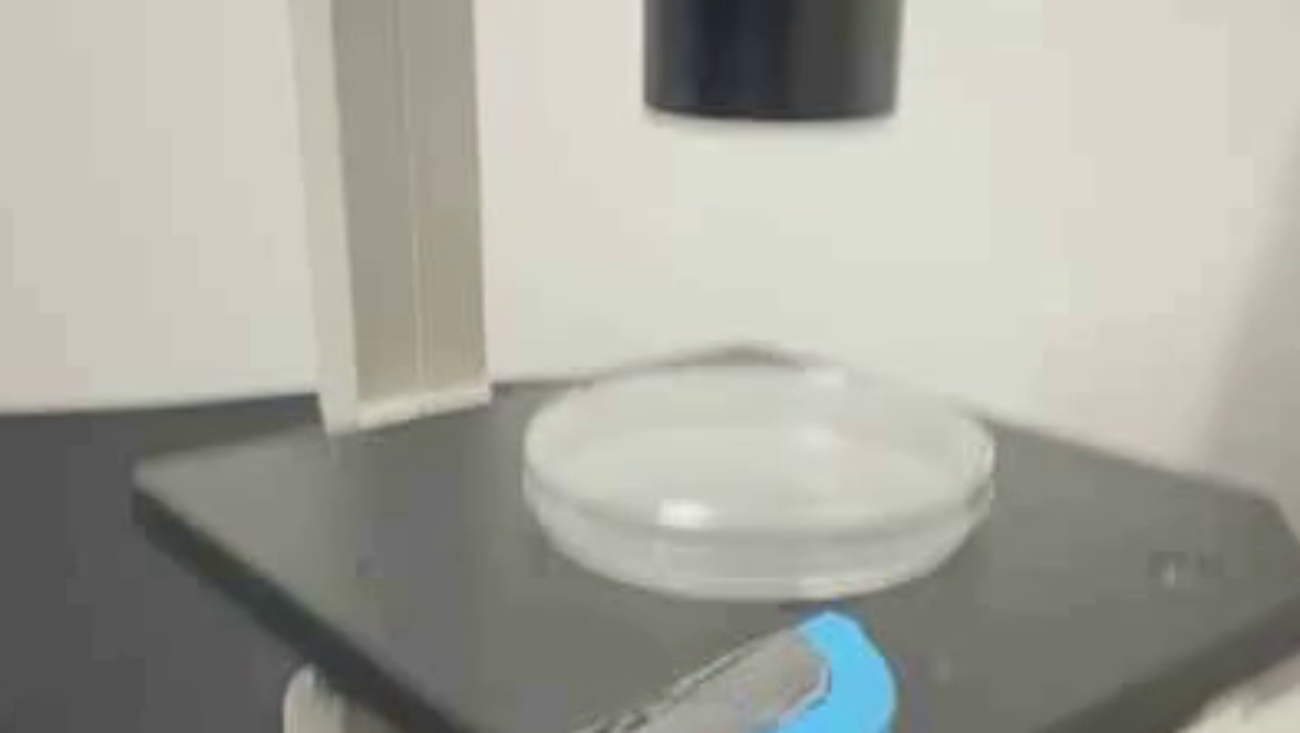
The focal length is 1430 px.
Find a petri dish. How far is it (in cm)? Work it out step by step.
Position in the image: (697, 480)
Edges: (526, 482), (991, 482)
Span in pixels = 991 − 526 = 465 px
Actual span ≈ 8.3 cm
Depth = focal length × actual span / span in pixels = 1430 × 8.3 / 465 = 25.5 cm
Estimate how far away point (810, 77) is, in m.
0.236
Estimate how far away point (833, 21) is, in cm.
23.5
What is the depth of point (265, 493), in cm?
28.2
